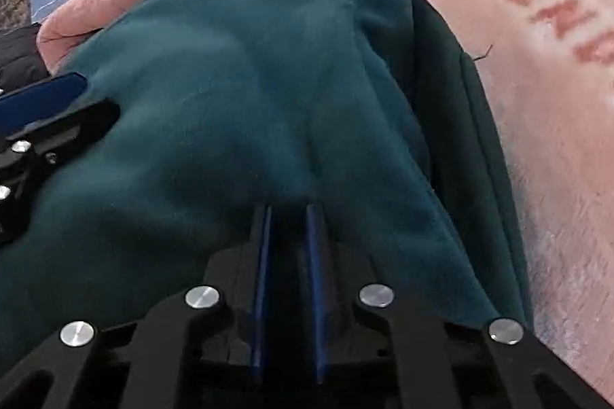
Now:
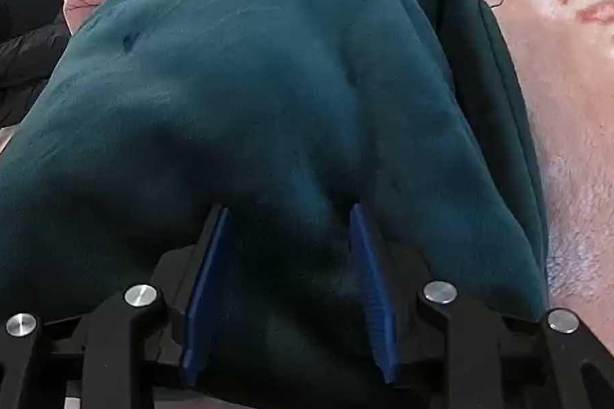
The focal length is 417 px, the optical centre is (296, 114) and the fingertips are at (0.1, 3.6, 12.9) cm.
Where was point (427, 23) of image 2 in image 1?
[399, 93]
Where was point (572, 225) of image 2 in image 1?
[559, 310]
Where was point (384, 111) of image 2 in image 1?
[349, 207]
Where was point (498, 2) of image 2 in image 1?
[483, 52]
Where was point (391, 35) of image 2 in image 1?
[356, 117]
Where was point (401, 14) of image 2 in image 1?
[367, 90]
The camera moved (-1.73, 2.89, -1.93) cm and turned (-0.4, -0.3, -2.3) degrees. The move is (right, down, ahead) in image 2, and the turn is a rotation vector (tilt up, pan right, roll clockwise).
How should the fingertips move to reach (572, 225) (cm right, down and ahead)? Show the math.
Same point in image 1: (559, 310)
Lens distortion: too large to triangulate
Depth by eye ≈ 13.3 cm
Right of the camera ≈ 10.8 cm
Down from the camera ≈ 4.4 cm
Offset = (right, down, depth) - fingertips = (10.8, 4.4, 13.3) - (0.1, 3.6, 12.9) = (10.7, 0.8, 0.4) cm
Would closing now pinch that exact spot? no
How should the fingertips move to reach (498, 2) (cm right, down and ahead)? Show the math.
Same point in image 1: (483, 52)
Lens distortion: too large to triangulate
Depth by eye ≈ 23.1 cm
Right of the camera ≈ 12.5 cm
Down from the camera ≈ -6.9 cm
Offset = (right, down, depth) - fingertips = (12.5, -6.9, 23.1) - (0.1, 3.6, 12.9) = (12.4, -10.5, 10.2) cm
Would closing now pinch that exact spot? no
